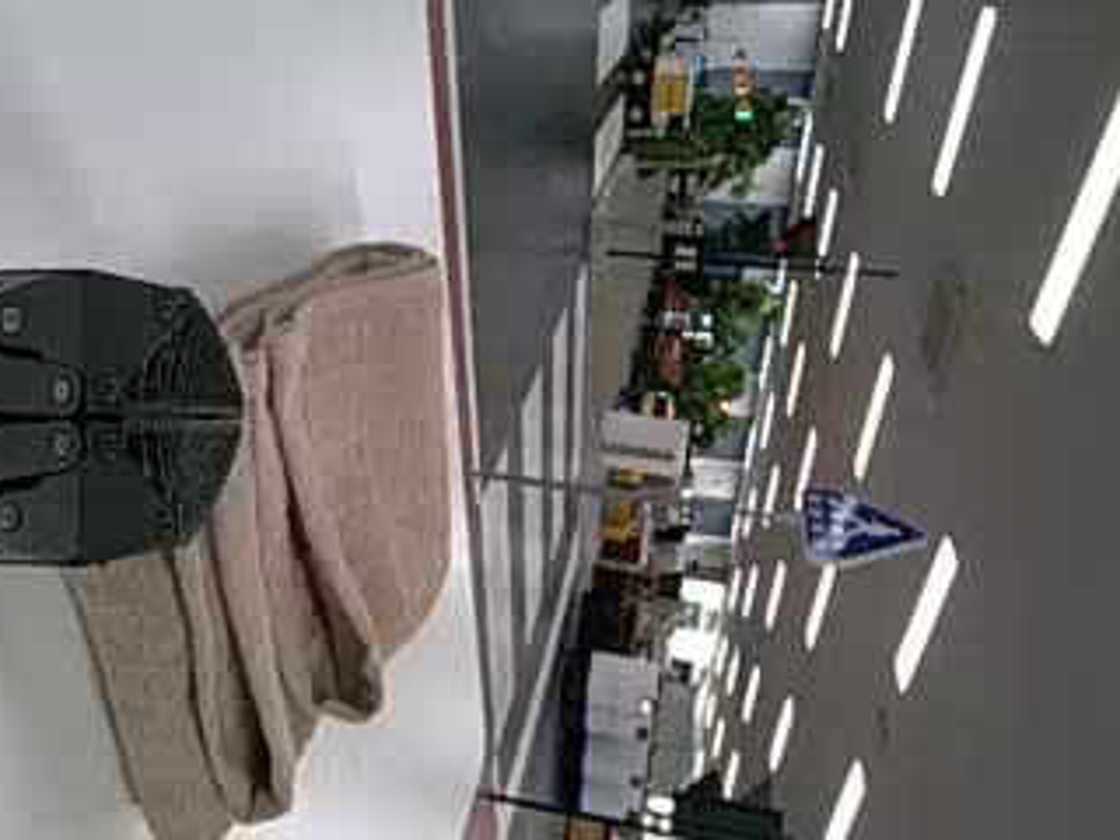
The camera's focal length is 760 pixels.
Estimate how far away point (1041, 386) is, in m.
3.758
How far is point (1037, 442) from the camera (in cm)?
374.4
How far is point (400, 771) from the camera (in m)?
0.566
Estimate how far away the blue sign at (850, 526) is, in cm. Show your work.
True span ≈ 46.9 cm
Edge pixels: (803, 526), (915, 526)
Apparent span = 915 − 803 = 112 px
Distance from the camera = focal length × true span ÷ apparent span = 760 × 46.9 ÷ 112 = 318.2 cm
